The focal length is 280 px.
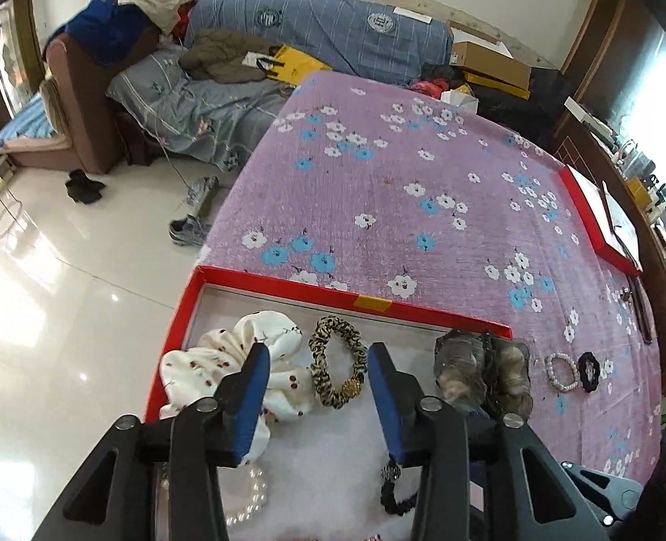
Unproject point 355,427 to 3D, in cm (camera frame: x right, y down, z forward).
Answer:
(1.7, 10.7, 17.2)

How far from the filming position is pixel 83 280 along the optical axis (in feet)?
3.007

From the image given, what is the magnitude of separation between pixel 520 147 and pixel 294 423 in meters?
0.647

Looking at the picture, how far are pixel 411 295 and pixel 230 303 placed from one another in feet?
0.502

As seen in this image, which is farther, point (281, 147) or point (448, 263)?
point (281, 147)

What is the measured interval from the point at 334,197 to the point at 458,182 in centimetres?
18.9

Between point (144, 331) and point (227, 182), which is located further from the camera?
point (227, 182)

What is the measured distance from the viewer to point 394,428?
73 millimetres

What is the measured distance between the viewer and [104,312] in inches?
34.53

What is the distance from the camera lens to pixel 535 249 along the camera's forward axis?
31.9 centimetres

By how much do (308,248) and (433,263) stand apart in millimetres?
124

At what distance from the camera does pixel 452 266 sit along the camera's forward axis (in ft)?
0.889

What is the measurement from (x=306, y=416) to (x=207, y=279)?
0.118 metres

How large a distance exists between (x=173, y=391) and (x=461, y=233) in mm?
310

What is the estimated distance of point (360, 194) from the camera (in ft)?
0.969

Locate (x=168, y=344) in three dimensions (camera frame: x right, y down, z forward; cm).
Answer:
(-10.3, 4.6, 15.2)

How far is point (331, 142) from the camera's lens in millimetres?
333

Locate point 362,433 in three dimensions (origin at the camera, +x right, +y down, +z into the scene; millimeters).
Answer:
(22, 111, 170)

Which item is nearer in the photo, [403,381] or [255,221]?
[403,381]

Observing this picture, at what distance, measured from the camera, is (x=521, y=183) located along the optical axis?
40.1 cm

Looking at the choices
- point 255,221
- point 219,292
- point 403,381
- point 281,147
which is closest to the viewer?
point 403,381

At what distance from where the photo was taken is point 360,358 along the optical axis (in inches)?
7.56

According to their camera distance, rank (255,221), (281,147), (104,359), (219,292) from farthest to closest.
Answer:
(104,359) → (281,147) → (255,221) → (219,292)
